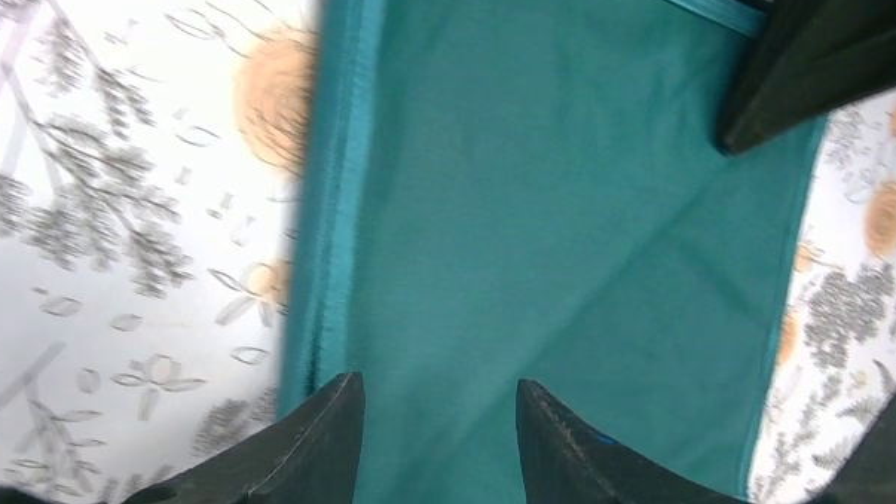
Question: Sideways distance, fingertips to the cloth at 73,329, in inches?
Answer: 3.7 inches left

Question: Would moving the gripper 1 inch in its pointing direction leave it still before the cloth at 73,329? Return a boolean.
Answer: False

